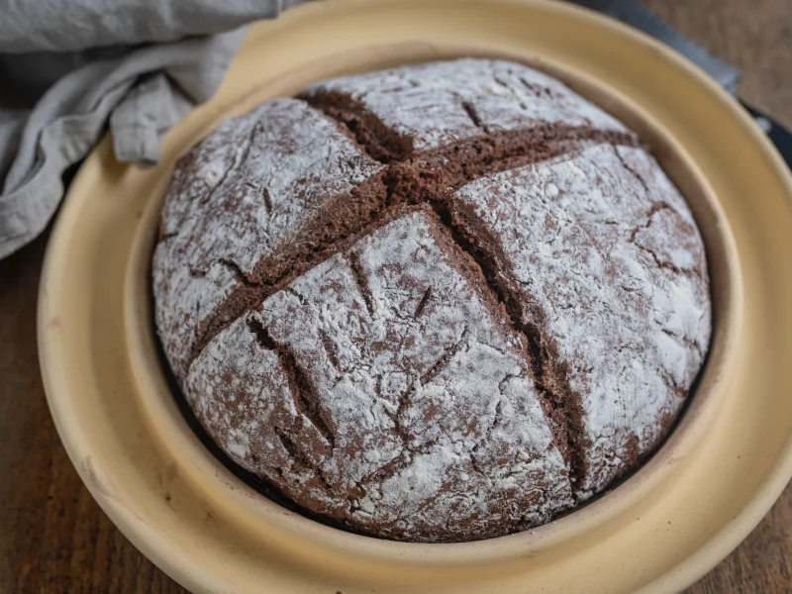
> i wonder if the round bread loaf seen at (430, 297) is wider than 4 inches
Yes
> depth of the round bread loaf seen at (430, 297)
Approximately 0.397 meters.
